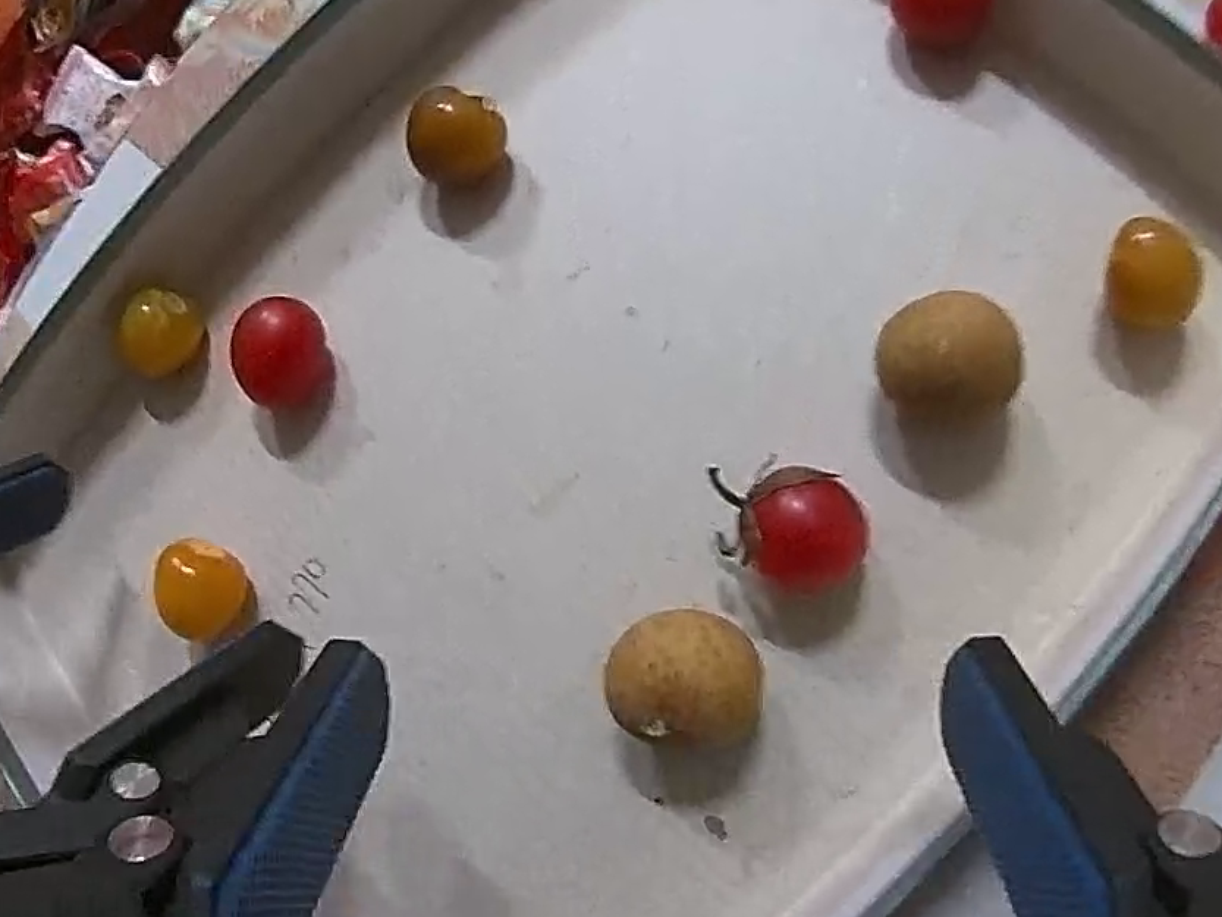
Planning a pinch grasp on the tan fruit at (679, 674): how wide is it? 27 mm.
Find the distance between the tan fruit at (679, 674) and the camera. 145 mm.
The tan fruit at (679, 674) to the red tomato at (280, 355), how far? 106 mm.
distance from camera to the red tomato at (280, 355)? 179 mm.
